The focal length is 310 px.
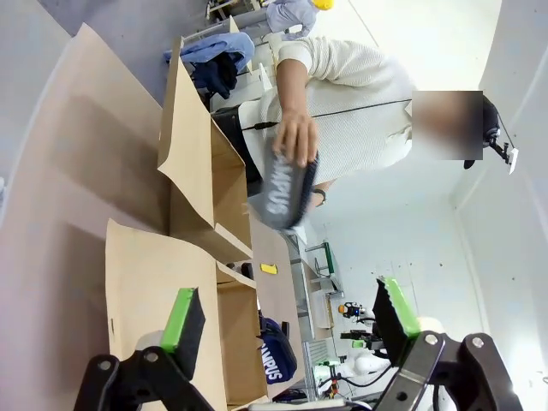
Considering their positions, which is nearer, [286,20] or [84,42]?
[84,42]

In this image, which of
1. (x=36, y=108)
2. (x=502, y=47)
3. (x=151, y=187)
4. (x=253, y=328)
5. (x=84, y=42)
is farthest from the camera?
(x=502, y=47)

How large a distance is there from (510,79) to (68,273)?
11.869 ft

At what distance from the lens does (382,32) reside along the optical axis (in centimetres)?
250.9

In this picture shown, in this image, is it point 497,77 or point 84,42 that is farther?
point 497,77

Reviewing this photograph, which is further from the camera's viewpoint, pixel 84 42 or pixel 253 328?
pixel 253 328

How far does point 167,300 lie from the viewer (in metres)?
0.329

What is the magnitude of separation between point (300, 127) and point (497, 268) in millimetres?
3713

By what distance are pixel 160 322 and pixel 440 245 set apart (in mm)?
4248

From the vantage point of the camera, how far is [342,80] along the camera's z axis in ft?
2.715

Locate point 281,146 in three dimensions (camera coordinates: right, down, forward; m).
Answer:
(0.016, -0.138, 0.670)

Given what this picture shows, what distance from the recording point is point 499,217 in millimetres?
2982

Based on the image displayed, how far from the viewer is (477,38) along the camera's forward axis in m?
2.371

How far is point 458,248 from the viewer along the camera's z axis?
3.704m

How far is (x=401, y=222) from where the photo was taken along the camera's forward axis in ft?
13.490

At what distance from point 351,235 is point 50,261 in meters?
4.177

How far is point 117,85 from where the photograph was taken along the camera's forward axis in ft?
1.419

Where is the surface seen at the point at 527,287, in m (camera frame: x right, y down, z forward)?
(2.740, 0.833, 2.469)

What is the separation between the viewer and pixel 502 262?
2.970 metres

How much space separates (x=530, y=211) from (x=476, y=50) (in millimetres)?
1784

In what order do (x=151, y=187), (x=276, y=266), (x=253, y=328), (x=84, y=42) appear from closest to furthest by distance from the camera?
(x=84, y=42), (x=151, y=187), (x=253, y=328), (x=276, y=266)

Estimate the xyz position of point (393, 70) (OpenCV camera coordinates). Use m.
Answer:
(0.354, -0.412, 0.809)

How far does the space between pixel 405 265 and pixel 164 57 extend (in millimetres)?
3636
